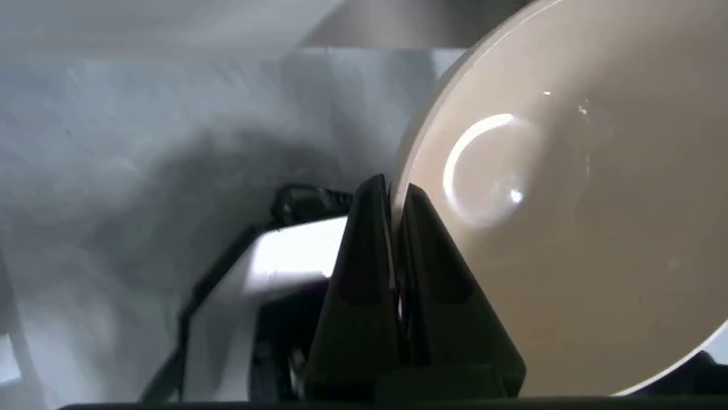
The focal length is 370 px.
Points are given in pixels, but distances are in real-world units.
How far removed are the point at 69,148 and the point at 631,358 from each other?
700 mm

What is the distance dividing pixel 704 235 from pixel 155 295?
28.94 inches

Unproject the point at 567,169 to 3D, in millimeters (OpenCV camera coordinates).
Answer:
(98, -19, 175)

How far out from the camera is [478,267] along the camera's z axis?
0.18m

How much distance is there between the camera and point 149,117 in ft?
1.94

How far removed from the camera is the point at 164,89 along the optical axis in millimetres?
592

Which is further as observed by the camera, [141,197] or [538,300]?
[141,197]

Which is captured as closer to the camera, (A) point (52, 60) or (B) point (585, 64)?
(B) point (585, 64)

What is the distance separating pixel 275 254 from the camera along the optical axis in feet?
1.63

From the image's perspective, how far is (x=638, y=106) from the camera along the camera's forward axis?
154 mm

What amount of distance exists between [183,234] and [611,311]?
649 mm

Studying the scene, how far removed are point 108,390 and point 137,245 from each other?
27.9cm

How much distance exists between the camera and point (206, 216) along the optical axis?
0.66m

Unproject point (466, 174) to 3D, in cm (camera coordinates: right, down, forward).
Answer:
(4.8, -1.6, 16.9)

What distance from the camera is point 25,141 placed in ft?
1.74

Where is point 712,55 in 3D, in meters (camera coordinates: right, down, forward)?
(0.125, -0.055, 0.130)

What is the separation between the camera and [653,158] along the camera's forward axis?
0.16 metres

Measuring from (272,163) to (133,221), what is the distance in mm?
251

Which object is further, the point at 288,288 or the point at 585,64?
the point at 288,288

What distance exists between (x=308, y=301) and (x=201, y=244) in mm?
261

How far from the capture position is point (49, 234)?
22.35 inches
